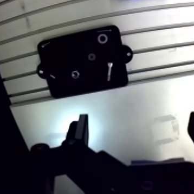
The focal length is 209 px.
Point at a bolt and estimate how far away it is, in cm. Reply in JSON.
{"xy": [110, 70], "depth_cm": 50.4}
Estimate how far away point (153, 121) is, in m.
0.562
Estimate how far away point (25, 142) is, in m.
0.597
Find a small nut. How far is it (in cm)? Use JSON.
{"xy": [75, 75], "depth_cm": 51.3}
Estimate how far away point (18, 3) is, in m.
0.446
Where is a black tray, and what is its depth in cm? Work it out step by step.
Pixel: (62, 49)
Edges: (36, 72), (133, 52)
Span in the image = sqrt((133 - 36)^2 + (72 - 52)^2) = 99 px
Real span ≈ 24.5 cm
Distance = focal length * real span / span in the image = 209 * 24.5 / 99 = 51.7 cm
